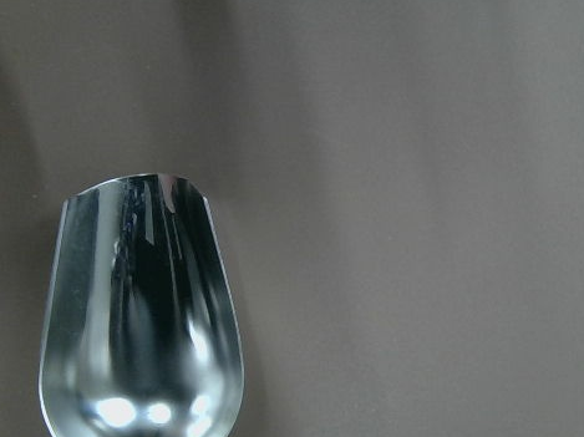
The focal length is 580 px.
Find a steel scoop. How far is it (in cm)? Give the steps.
Position in the image: (143, 377)
Endpoints: (40, 372), (242, 372)
Size in pixels = 242 − 40 = 202 px
Actual size ≈ 9.5 cm
Distance = focal length × actual size ÷ size in pixels = 580 × 9.5 ÷ 202 = 27.3 cm
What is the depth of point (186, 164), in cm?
29.4
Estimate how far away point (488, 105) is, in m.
0.29
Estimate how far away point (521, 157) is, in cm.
29.3
